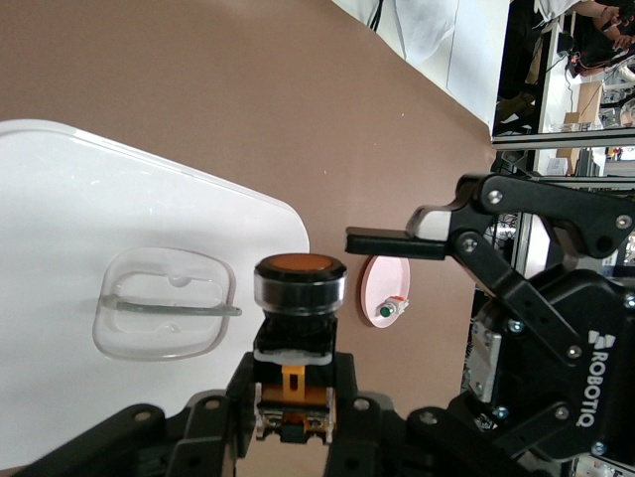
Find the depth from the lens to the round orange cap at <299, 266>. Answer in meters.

0.140 meters

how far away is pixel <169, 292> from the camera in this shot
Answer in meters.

0.329 meters

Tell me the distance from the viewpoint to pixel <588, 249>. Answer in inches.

6.1 inches

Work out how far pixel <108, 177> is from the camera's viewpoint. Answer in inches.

11.1 inches

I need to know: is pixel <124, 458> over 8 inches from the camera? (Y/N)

N

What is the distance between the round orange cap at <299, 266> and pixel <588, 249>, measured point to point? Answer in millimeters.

119 millimeters

